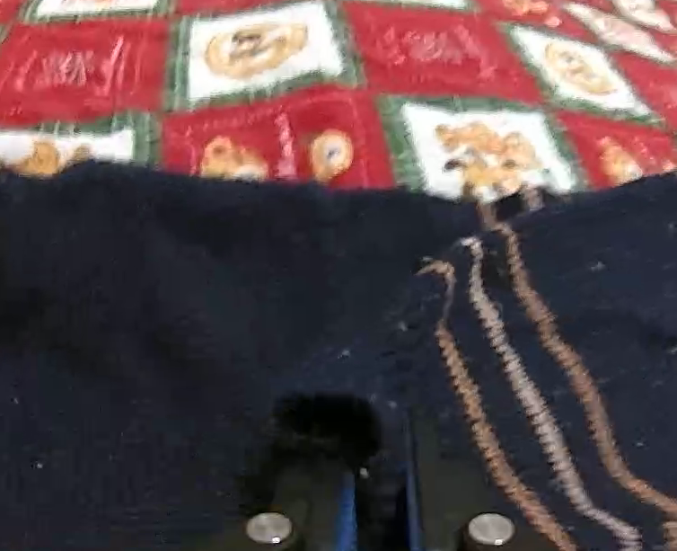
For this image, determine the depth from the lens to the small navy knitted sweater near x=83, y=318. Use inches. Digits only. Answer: 5.5
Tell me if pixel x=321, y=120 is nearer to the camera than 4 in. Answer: no
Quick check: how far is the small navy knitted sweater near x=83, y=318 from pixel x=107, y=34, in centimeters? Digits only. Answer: 19.3
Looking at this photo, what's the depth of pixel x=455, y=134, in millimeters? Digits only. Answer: 240
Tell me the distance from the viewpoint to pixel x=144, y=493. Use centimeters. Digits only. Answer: 12.5
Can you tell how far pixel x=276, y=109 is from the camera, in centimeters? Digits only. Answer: 23.5
